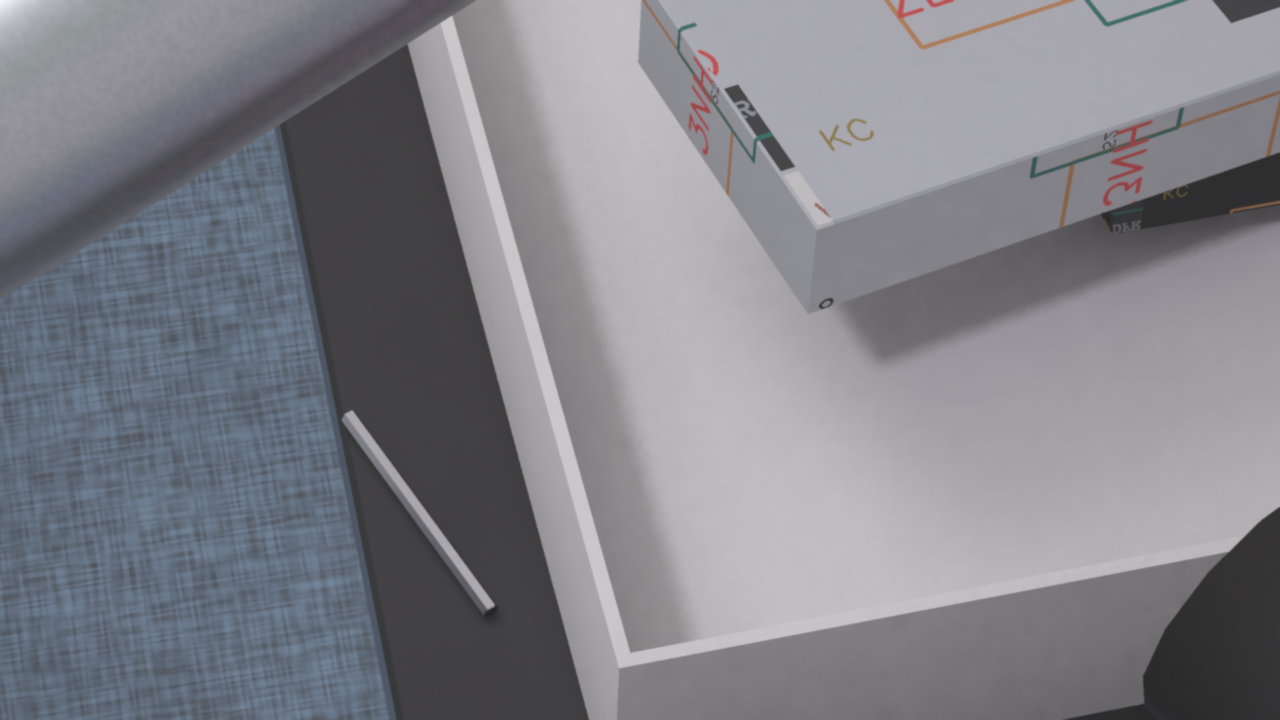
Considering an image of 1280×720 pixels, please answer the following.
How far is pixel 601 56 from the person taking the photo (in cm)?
122.4

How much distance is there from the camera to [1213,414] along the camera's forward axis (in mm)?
1146

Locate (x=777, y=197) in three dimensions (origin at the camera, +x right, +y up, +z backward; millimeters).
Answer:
(39, 46, -1077)

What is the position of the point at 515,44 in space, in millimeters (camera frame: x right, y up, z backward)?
(-40, 102, -1226)

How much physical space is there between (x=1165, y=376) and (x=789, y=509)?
0.417 feet

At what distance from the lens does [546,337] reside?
45.53 inches

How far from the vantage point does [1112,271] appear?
1178mm

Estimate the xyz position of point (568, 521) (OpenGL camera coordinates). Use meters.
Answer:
(-0.020, -0.045, -1.050)

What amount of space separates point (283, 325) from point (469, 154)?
1.05 meters

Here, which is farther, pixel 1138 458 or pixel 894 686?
pixel 1138 458

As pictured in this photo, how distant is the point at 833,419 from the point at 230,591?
95.9 cm

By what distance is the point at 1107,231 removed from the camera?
1.19 meters

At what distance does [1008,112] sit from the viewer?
108.9 centimetres

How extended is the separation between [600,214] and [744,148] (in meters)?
0.11

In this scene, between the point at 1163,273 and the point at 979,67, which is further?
the point at 1163,273

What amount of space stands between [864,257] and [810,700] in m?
0.13

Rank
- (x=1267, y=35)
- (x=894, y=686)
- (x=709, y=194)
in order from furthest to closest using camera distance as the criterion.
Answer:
(x=709, y=194), (x=1267, y=35), (x=894, y=686)

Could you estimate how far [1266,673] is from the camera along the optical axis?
84.0 cm

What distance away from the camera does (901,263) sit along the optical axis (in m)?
1.09

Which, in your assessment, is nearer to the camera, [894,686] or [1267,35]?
[894,686]

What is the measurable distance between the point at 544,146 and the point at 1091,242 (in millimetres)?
176

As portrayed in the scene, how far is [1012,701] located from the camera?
42.07 inches

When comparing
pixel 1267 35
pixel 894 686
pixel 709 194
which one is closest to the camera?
pixel 894 686
